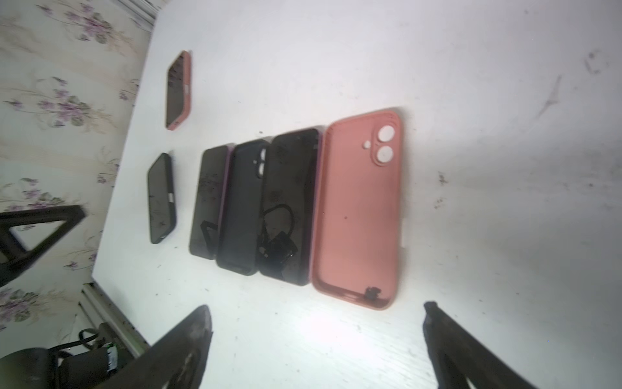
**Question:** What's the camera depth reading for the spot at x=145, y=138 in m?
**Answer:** 0.507 metres

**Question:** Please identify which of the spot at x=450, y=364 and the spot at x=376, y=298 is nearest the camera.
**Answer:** the spot at x=450, y=364

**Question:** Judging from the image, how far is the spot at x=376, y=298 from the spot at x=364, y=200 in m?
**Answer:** 0.075 metres

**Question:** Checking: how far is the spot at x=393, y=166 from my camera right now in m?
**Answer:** 0.183 metres

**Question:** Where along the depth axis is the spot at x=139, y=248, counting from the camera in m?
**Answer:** 0.427 metres

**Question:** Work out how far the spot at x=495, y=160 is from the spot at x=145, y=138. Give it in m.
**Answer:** 0.635 metres

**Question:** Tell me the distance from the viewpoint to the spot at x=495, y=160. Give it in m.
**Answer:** 0.148 metres

